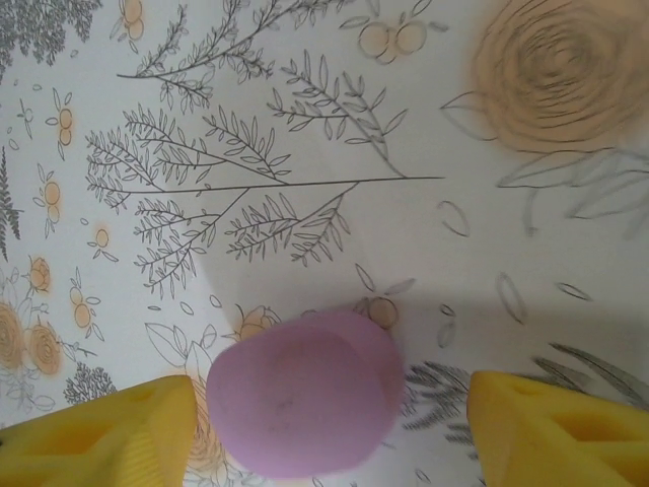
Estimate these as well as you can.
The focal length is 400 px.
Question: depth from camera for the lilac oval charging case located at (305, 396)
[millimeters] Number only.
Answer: 99

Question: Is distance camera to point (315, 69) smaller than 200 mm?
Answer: yes

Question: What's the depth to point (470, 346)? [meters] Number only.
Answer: 0.105

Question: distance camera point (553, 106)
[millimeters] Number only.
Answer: 92

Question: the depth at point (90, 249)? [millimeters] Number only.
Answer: 180

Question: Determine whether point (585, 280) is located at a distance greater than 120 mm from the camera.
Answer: no

